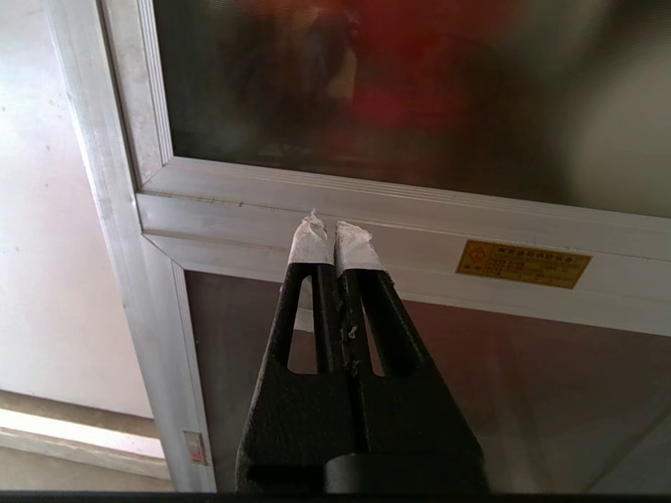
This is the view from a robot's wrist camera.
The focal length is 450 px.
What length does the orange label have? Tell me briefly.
Approximately 3.6 inches.
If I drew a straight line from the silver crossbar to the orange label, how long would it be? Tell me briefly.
Roughly 2.9 inches.
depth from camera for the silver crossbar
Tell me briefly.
Somewhere near 13.5 inches.
